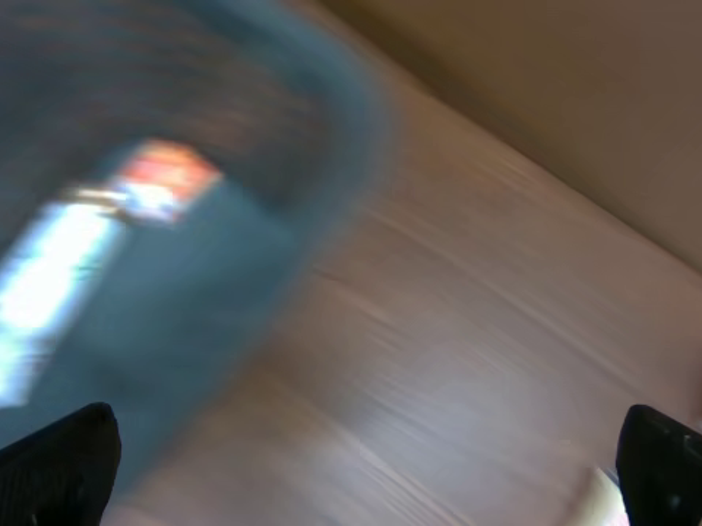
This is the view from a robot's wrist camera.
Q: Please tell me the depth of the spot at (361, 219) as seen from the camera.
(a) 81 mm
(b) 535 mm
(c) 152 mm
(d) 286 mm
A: b
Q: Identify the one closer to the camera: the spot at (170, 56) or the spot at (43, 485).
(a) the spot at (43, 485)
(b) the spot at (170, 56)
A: a
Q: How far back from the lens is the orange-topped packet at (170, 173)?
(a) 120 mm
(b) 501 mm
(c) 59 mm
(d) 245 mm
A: b
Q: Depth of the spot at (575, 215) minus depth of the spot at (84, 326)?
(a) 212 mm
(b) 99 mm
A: b
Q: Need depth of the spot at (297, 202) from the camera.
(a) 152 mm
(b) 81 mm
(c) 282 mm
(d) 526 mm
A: d
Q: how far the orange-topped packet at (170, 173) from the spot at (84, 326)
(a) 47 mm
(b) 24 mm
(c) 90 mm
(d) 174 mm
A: d
